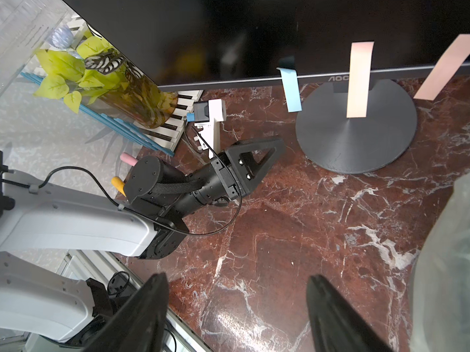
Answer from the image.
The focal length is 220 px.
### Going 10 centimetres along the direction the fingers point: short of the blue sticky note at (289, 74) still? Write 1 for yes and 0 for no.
1

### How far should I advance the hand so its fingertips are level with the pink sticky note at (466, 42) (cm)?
15.4

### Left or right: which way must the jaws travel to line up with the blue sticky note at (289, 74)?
right

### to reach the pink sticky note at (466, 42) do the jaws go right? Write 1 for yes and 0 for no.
1

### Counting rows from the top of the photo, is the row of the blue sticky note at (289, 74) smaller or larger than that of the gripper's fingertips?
smaller

